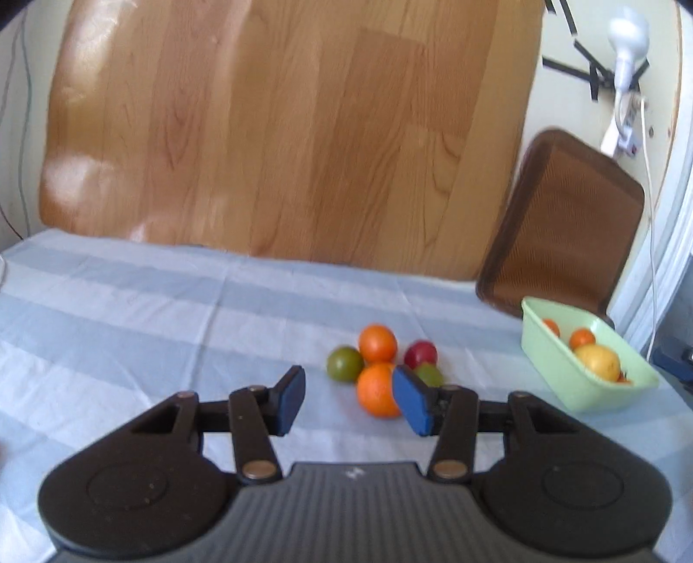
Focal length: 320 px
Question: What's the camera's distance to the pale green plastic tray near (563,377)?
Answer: 0.268 m

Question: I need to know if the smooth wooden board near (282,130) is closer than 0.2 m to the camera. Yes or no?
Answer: no

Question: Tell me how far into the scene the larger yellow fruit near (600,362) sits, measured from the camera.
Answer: 0.252 m

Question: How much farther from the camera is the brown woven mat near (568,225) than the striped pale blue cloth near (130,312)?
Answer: 0.221 m

